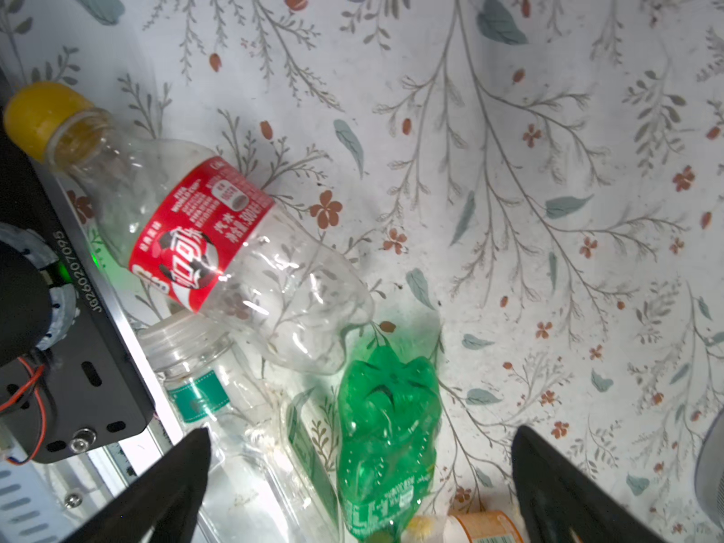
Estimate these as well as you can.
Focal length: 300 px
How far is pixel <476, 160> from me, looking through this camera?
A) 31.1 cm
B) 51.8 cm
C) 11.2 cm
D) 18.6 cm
D) 18.6 cm

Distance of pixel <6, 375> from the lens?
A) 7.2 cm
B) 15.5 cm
B) 15.5 cm

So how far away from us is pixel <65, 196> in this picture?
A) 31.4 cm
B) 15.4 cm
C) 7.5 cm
B) 15.4 cm

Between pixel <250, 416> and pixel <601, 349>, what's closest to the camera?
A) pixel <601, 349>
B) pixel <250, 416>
B) pixel <250, 416>

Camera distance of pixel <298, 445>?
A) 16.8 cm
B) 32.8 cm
A) 16.8 cm

